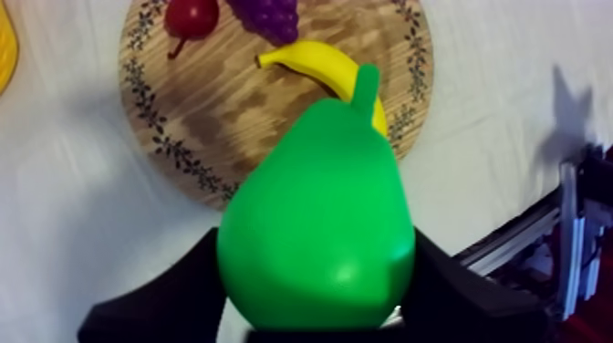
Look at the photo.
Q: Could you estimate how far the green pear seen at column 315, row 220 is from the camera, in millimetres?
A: 98
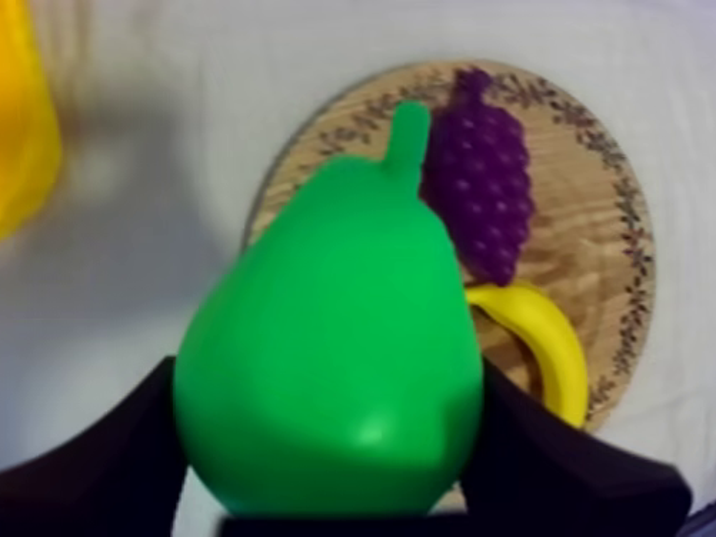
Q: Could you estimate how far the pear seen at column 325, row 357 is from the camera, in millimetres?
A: 97
